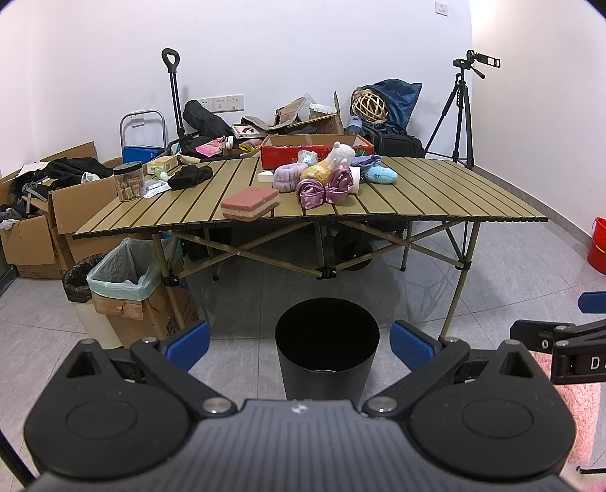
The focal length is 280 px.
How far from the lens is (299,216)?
1.712 feet

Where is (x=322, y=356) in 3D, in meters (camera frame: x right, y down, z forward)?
(0.057, 0.288, 0.746)

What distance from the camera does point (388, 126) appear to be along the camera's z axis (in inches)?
50.65

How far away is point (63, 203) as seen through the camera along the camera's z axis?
0.890 metres

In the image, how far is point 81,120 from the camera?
1.242 meters

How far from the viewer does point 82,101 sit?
117.8 centimetres

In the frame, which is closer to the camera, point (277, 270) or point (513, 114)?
point (277, 270)

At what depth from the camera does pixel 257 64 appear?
1270 millimetres

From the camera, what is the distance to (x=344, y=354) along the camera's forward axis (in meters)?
0.716

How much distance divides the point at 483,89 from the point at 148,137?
3135 millimetres

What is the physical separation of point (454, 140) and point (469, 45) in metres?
0.691

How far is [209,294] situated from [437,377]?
113.1cm

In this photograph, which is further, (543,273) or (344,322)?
(543,273)

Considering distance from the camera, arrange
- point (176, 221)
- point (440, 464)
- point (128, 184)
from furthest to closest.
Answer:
point (128, 184), point (176, 221), point (440, 464)

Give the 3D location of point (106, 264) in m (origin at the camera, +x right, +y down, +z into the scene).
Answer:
(-0.581, 0.034, 0.698)

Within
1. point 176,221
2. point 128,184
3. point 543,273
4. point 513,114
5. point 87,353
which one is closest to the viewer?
point 87,353

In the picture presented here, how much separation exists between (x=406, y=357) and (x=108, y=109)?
190.4cm

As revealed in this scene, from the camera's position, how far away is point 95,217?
0.580 meters

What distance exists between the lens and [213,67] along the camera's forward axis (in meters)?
1.250

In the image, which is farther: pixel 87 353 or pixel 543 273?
pixel 543 273

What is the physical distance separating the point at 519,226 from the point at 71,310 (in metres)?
2.783

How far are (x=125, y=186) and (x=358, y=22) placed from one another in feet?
4.776

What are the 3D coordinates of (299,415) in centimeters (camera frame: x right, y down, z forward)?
(0.0, 3.6, 5.6)
